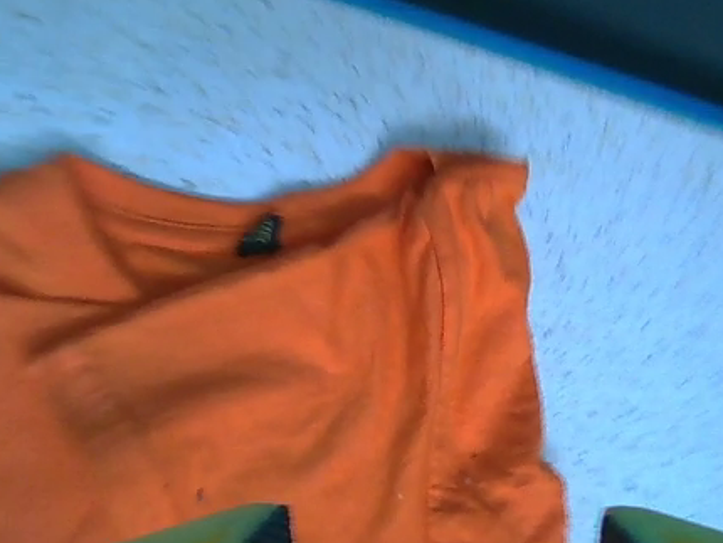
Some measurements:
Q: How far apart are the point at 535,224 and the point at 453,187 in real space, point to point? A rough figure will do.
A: 6 centimeters.
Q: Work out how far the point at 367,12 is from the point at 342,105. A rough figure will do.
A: 5 centimeters.
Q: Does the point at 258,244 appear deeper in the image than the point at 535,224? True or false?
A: False.
